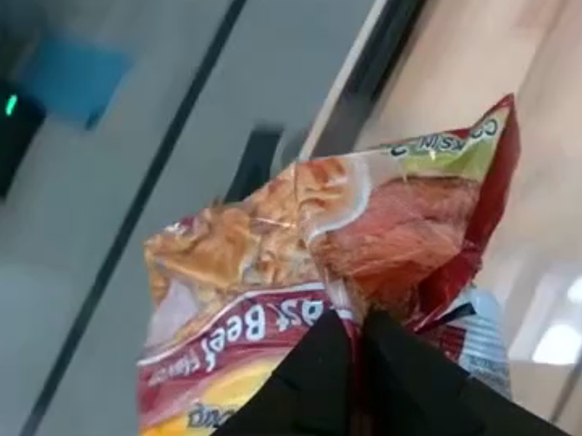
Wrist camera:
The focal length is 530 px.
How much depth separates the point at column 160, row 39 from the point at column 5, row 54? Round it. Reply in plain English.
Along the optical axis, the point at column 5, row 54 is offset behind the point at column 160, row 39 by 0.4 meters.
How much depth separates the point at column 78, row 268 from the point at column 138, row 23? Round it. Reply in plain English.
Along the optical axis, the point at column 138, row 23 is offset behind the point at column 78, row 268 by 0.6 meters.
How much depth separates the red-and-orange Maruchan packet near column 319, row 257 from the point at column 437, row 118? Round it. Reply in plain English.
Along the optical axis, the point at column 437, row 118 is offset behind the red-and-orange Maruchan packet near column 319, row 257 by 0.3 meters.
